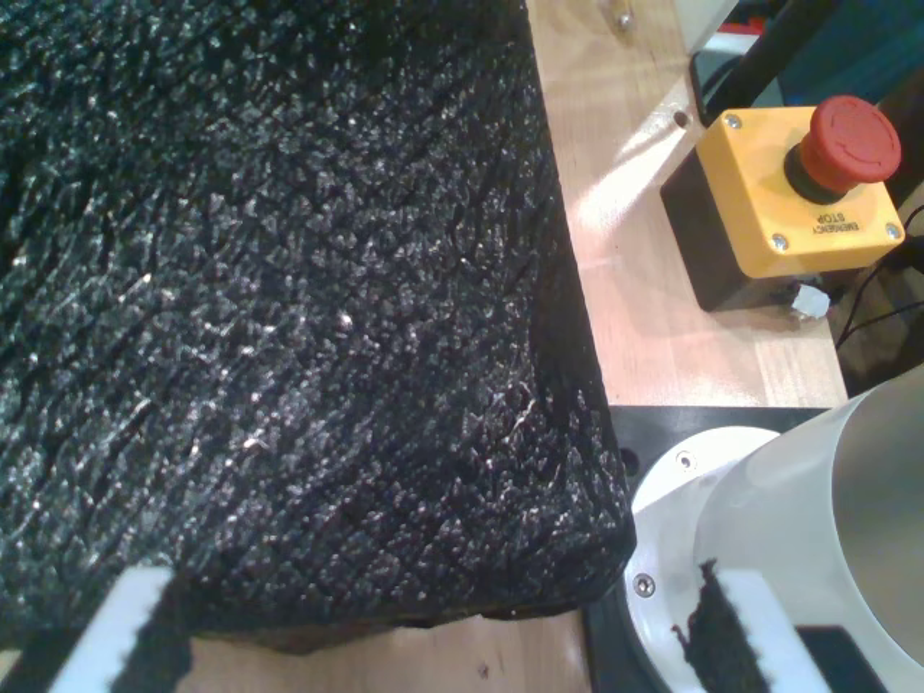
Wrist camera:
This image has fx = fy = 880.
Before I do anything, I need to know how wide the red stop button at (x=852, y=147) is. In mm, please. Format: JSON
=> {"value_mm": 37}
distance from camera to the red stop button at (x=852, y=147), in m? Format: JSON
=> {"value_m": 0.337}
